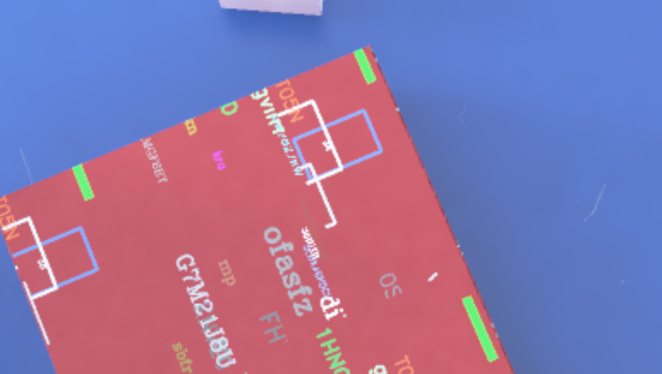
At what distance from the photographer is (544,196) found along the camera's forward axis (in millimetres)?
567

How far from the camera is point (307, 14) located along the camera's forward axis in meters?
0.583

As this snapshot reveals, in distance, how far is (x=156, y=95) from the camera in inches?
22.79

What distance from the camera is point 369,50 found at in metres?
0.522
